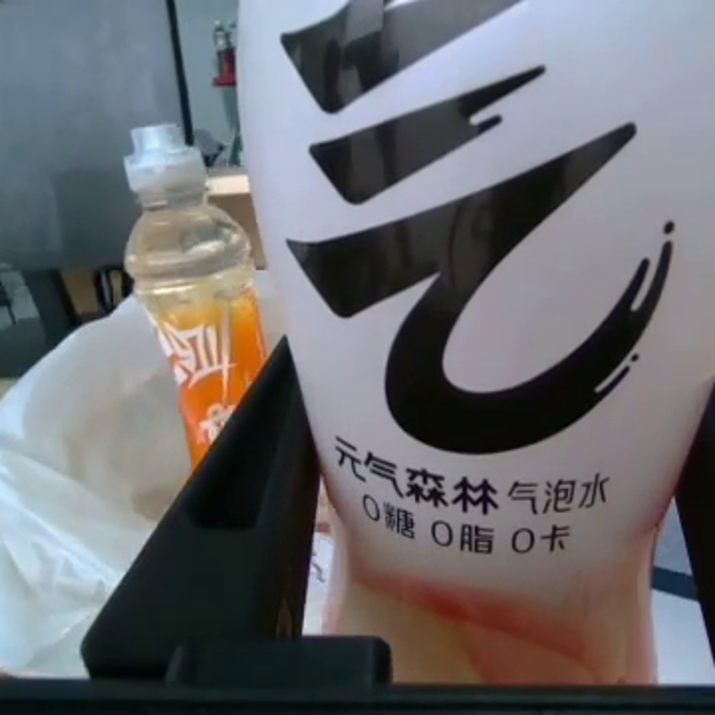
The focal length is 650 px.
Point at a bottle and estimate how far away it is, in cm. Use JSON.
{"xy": [189, 251], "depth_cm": 33.5}
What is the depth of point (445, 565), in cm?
9.1
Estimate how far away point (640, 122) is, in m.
0.061
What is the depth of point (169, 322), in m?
0.344
